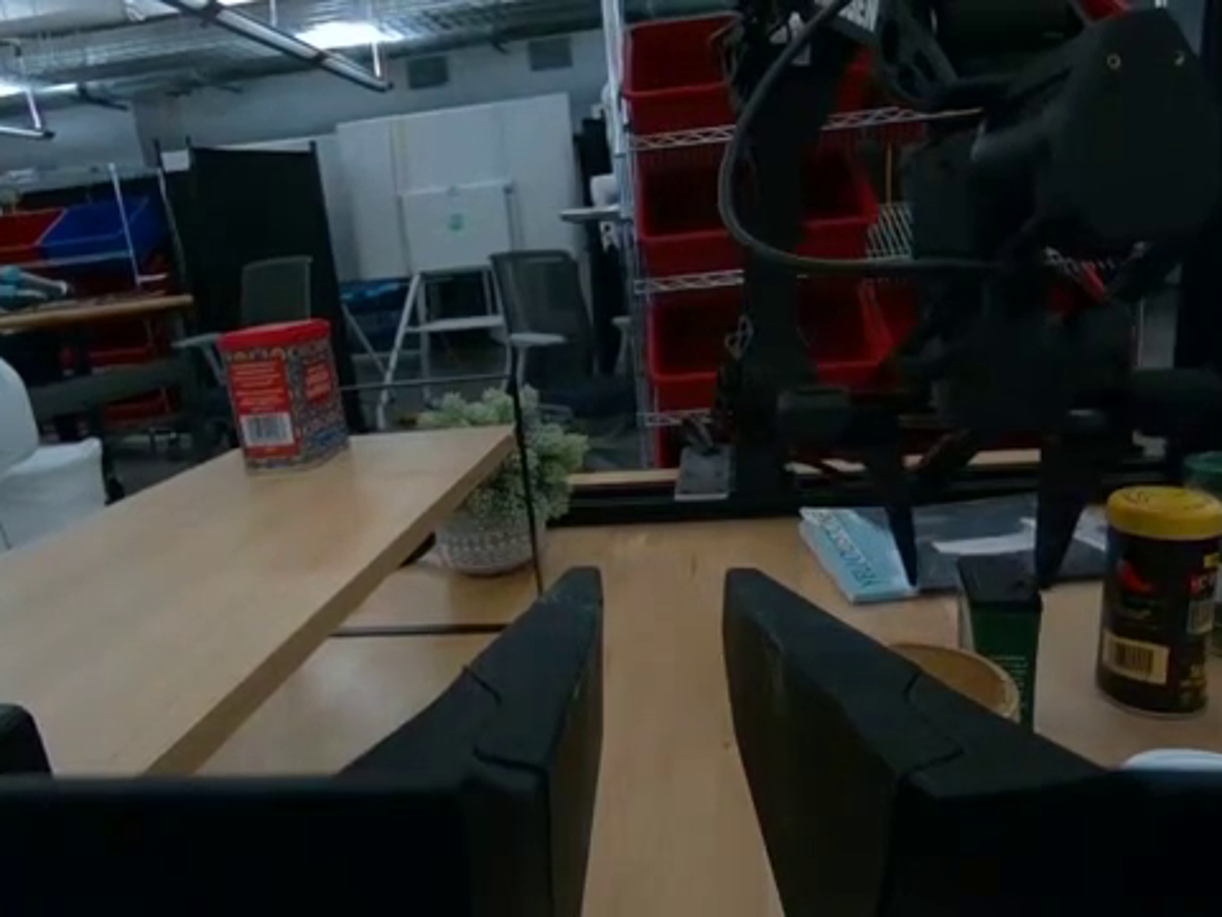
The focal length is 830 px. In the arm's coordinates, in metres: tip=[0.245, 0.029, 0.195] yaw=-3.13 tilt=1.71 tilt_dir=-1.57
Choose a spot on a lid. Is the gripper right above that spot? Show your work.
Lid: at (1172, 513)
Spot straight below the gripper: below the image
Offset right in the image ≈ 0.253 m
Offset up in the image ≈ 0.270 m
Image right, in the arm's axes = (cos(yaw), sin(yaw)) = (cos(-3.13), sin(-3.13)) = (-1.000, -0.012)
Image up, in the arm's axes = (-sin(yaw), cos(yaw)) = (0.012, -1.000)
Move = offset right * image right + offset up * image up = 0.253 * (-1.000, -0.012) + 0.270 * (0.012, -1.000) = (-0.250, -0.273) m
Goal = tip + move = (0.245, 0.029) + (-0.250, -0.273) = (-0.005, -0.244) m
Length of the move = sqrt((-0.250)^2 + (-0.273)^2) = 0.370 m
Lined up (within 0.02 m)? 0.370 >= 0.02, so no
